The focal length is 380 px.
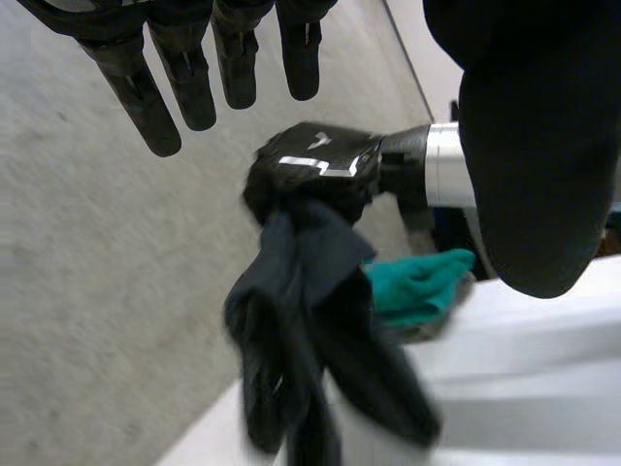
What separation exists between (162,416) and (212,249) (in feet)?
1.115

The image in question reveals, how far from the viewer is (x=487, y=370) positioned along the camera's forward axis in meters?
0.469

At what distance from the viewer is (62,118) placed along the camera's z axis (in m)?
0.660

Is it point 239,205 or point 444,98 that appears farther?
point 444,98

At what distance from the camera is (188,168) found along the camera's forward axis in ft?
2.791

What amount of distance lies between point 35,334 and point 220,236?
40.3 centimetres

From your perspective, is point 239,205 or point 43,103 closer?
point 43,103

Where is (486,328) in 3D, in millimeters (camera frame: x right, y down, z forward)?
(255, 135, 552)

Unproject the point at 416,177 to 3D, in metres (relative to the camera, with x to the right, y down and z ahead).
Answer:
(0.082, -0.046, 0.295)

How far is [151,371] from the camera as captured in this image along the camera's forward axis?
662 millimetres

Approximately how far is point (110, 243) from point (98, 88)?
0.309 metres

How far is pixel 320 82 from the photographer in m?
1.457

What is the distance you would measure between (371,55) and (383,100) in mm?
254

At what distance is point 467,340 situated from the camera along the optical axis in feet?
1.791

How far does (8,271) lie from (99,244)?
136 millimetres

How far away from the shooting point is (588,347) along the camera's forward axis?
16.96 inches

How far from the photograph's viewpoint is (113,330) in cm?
63.0

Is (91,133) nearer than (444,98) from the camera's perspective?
Yes

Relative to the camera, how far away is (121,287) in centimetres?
66.1

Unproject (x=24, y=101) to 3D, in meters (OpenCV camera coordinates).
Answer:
(-0.471, -0.222, 0.620)

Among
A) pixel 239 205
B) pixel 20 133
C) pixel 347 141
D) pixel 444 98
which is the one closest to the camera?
pixel 347 141

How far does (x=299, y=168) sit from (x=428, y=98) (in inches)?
90.14

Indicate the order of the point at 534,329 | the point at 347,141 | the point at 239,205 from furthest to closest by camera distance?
the point at 239,205 → the point at 534,329 → the point at 347,141
